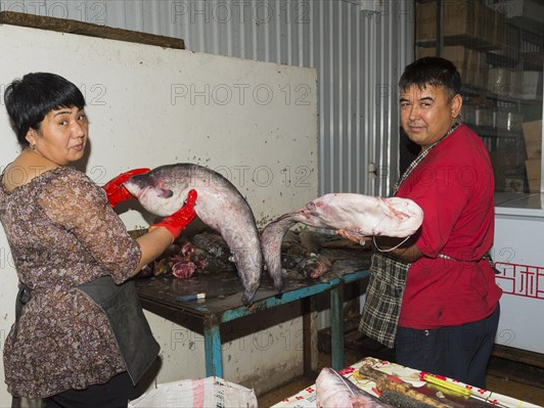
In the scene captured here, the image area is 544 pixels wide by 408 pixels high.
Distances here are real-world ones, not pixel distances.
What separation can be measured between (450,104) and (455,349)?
1.11 meters

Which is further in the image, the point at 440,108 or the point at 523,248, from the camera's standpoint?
the point at 523,248

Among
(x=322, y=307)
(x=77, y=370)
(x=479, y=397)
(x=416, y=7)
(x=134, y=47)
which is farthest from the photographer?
(x=416, y=7)

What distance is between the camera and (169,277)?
3108mm

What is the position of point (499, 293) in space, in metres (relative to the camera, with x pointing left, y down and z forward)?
(-1.09, 0.43, 2.49)

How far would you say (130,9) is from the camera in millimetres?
3672

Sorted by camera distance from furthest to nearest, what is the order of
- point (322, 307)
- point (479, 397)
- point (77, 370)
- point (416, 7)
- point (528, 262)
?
point (416, 7)
point (322, 307)
point (528, 262)
point (77, 370)
point (479, 397)

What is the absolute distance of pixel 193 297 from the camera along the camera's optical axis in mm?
2681

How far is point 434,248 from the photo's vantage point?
2130 mm

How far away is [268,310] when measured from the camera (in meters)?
4.27

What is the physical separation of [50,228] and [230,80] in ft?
6.73

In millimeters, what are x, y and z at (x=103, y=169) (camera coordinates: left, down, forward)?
(1011, -209, 3129)

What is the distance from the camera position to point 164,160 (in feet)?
11.3

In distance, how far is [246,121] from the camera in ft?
12.8

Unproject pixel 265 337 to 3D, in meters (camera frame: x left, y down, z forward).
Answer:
(0.05, 1.09, 4.25)

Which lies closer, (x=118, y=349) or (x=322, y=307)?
(x=118, y=349)

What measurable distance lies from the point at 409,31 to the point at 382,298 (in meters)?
4.73

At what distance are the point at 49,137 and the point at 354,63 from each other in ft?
13.5

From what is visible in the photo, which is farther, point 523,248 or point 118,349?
point 523,248

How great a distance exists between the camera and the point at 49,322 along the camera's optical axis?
213cm

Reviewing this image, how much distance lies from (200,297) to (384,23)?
14.7ft

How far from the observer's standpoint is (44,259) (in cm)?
210

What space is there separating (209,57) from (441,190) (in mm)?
2095
